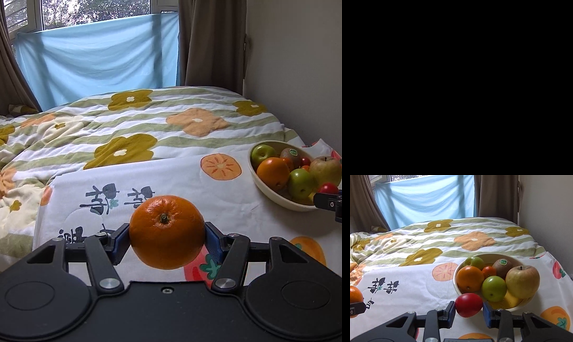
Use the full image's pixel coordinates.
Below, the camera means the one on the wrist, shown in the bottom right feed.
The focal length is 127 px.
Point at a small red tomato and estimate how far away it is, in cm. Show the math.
Pixel: (469, 307)
Opposite edges: (465, 293), (472, 316)
Apparent size = √((472 - 465)² + (316 - 293)²) = 24 px
Physical size ≈ 2.6 cm
Depth = focal length · physical size / apparent size = 127 · 2.6 / 24 = 13.8 cm
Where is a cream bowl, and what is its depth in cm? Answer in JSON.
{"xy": [457, 287], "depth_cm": 27.0}
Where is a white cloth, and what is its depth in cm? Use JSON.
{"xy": [412, 285], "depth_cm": 32.6}
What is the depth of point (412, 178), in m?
1.079
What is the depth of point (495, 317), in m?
0.098
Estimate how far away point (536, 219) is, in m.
0.998
